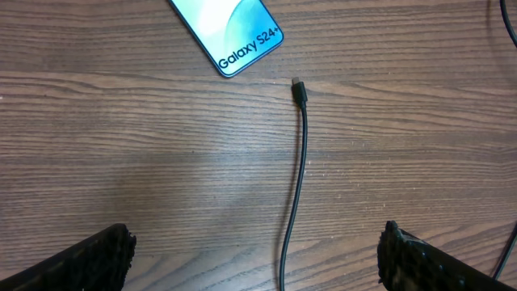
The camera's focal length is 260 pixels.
The slim rectangular phone at 234,27 sits 214 millimeters from the gripper's fingertips.
